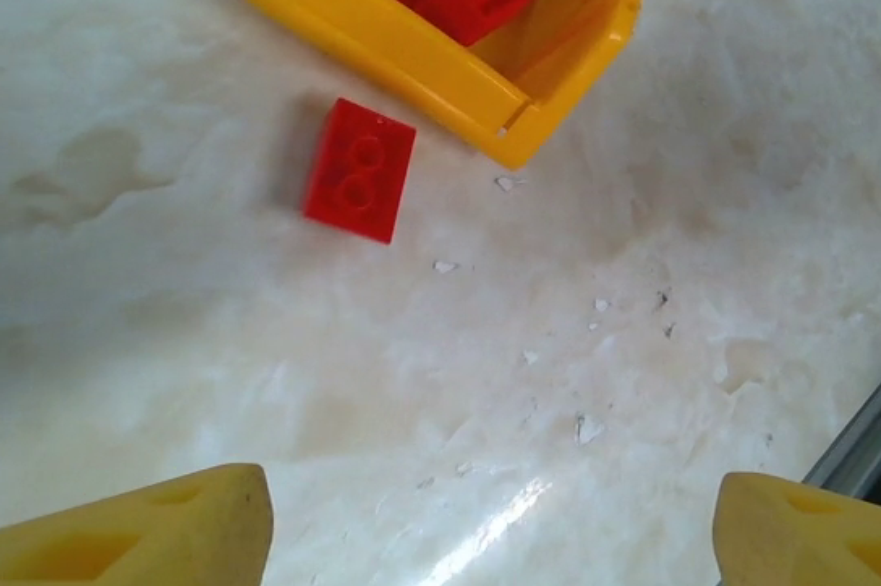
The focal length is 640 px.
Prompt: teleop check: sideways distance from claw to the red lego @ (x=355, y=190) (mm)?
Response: Left 51 millimeters.

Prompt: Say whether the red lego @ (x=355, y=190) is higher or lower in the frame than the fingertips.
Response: Higher.

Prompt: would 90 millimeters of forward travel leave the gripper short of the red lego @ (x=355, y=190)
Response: Yes.

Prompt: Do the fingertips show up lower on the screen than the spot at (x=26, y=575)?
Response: No.

